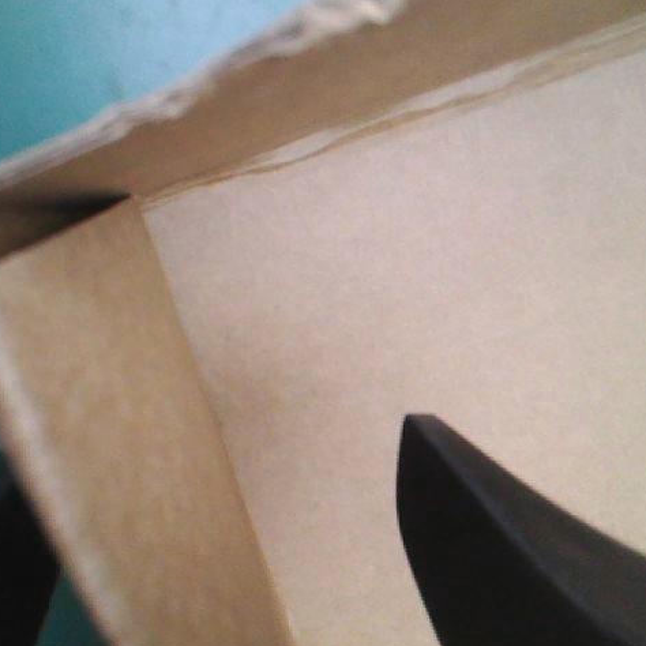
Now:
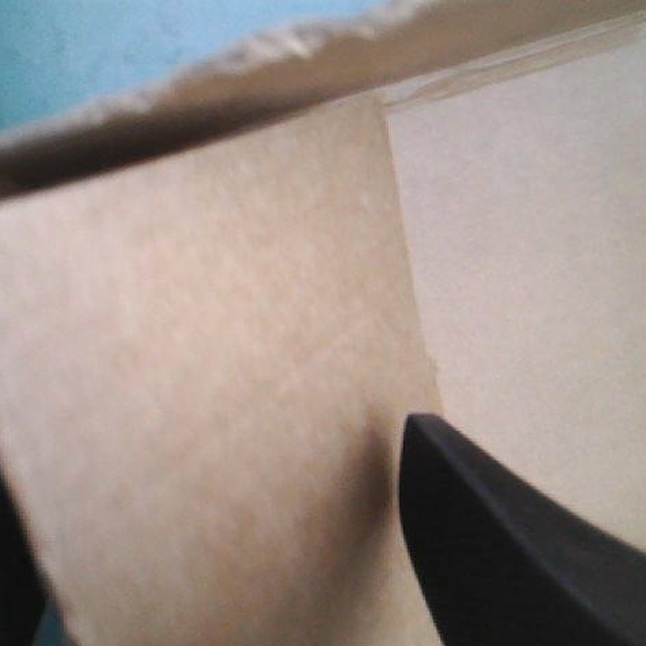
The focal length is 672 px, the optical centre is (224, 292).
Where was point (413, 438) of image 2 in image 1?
on the gripper
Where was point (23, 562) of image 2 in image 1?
on the gripper
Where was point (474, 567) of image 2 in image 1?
on the gripper
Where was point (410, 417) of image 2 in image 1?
on the gripper
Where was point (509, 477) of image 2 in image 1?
on the gripper
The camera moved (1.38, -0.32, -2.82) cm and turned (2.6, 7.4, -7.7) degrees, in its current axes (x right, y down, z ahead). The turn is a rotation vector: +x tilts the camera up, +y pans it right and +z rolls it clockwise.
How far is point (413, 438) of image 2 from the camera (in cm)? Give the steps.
Same point in image 1: it moves with the camera, so can't triangulate
Estimated depth ≈ 11.1 cm
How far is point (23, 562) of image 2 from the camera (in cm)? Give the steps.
Same point in image 1: it moves with the camera, so can't triangulate
Estimated depth ≈ 9.9 cm
